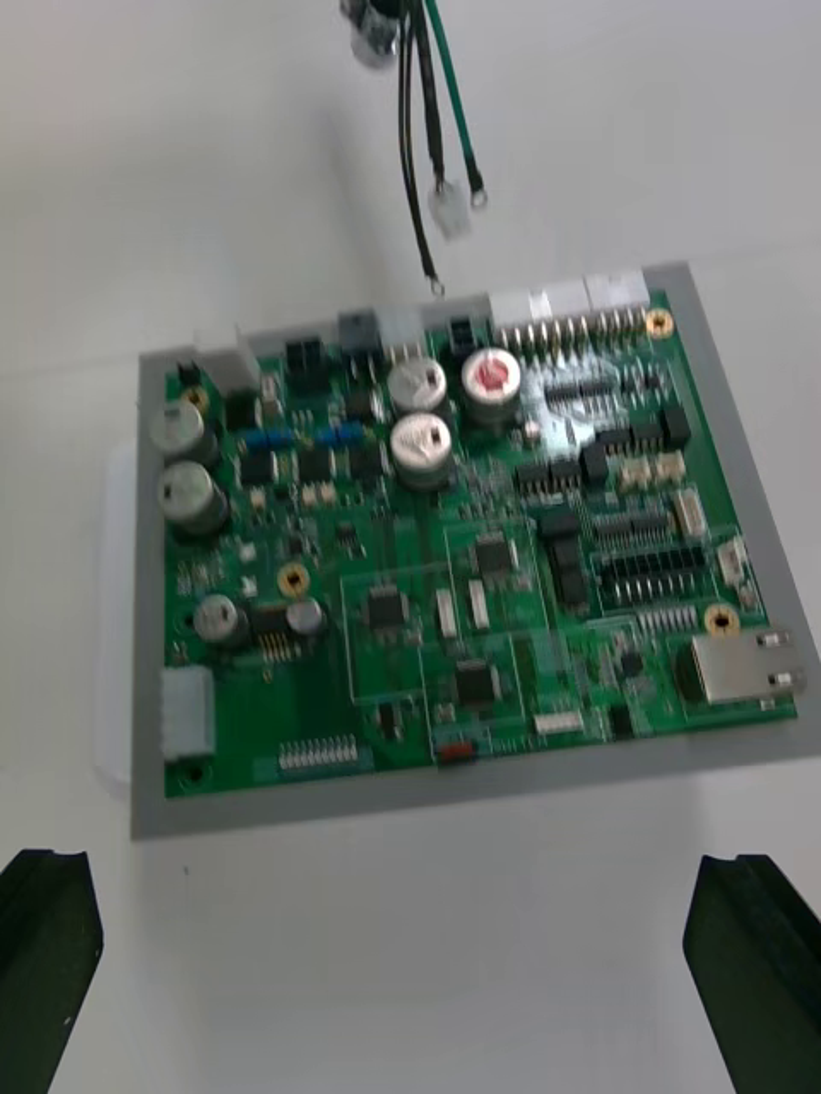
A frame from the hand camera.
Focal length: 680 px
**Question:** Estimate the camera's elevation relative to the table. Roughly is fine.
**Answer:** 33cm

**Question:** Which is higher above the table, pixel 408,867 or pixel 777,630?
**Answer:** pixel 777,630

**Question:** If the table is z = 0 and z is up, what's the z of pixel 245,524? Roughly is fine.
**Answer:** 14cm

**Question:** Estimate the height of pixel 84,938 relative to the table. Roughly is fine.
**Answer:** 23cm

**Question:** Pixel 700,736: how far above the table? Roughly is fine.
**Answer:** 14cm

